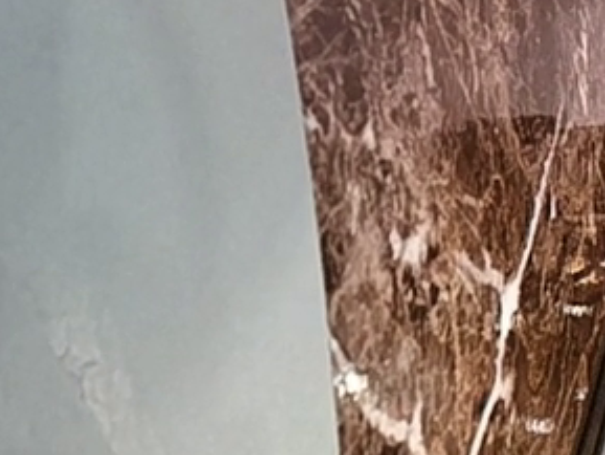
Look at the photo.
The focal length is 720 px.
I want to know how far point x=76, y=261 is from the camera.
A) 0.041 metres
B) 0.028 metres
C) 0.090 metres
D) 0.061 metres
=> C
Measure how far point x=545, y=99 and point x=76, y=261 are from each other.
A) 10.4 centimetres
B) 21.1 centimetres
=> B
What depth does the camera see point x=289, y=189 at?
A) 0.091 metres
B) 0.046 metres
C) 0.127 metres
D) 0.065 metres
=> C
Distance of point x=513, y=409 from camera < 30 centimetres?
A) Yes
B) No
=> A
